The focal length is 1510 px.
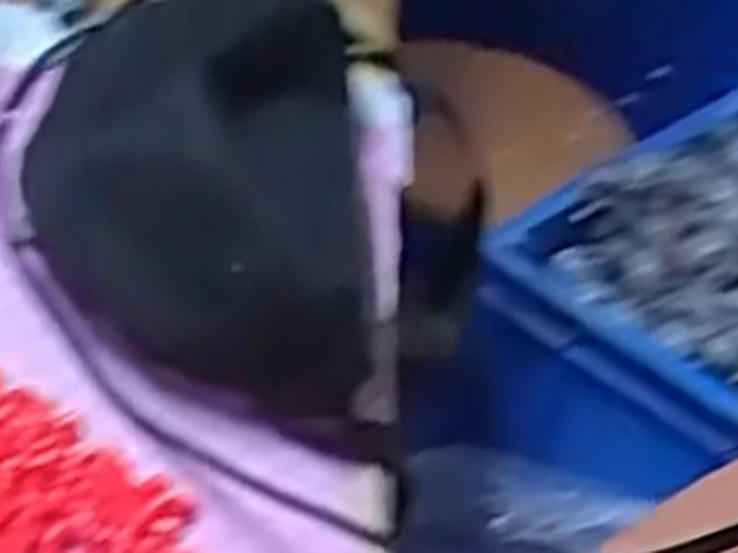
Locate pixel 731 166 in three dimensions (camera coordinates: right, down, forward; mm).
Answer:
(273, -82, 1205)

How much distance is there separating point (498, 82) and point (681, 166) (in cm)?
40.1

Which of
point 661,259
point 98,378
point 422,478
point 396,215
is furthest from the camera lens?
point 661,259

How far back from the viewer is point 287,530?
565 millimetres

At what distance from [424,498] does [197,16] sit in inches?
16.41

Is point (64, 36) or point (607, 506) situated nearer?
point (64, 36)

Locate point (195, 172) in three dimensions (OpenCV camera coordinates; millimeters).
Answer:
(-75, -46, 660)

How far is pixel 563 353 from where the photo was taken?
1.048 meters

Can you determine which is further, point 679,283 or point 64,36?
point 679,283

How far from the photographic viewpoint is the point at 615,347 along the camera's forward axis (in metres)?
1.034

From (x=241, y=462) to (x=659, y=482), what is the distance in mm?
492

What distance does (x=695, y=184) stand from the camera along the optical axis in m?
1.151

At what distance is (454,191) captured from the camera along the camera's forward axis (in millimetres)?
1022

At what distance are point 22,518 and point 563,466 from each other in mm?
540

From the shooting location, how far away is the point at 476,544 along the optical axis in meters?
1.003

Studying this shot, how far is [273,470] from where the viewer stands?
590 mm

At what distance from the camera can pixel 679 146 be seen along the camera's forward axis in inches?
47.91

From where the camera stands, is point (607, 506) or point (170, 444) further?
point (607, 506)

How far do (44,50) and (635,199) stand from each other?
0.493m

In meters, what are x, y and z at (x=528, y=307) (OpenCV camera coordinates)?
(0.108, 0.022, 1.066)

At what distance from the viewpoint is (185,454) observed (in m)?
0.586

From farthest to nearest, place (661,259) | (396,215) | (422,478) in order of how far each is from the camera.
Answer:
(661,259) → (422,478) → (396,215)

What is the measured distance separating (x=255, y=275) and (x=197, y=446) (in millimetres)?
105
